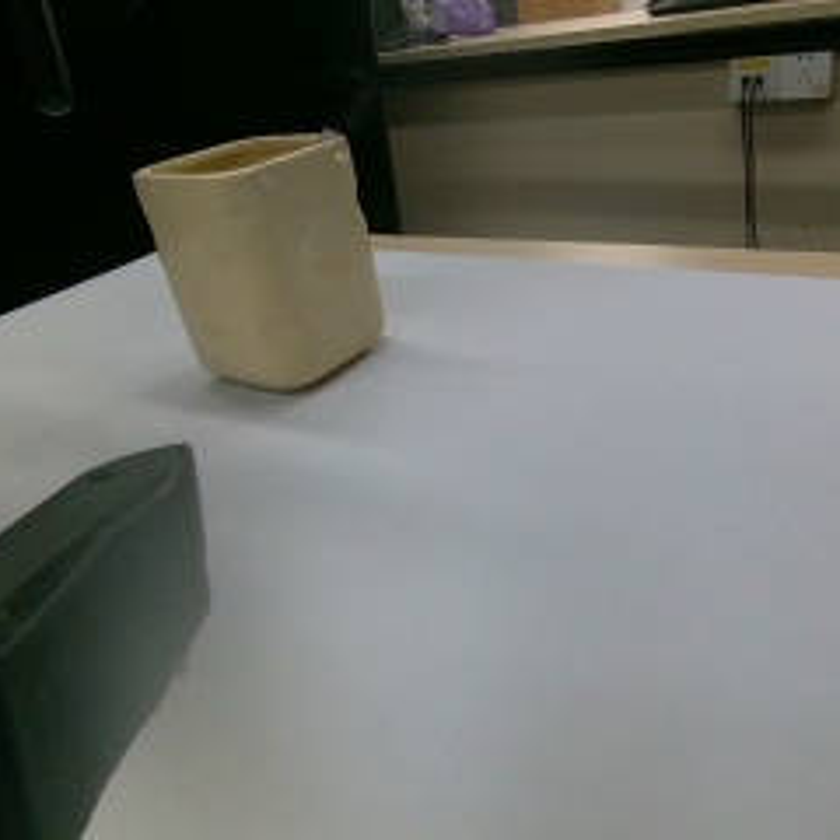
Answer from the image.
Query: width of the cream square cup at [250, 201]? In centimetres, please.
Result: 9.8 cm
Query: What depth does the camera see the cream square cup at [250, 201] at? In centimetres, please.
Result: 32.5 cm
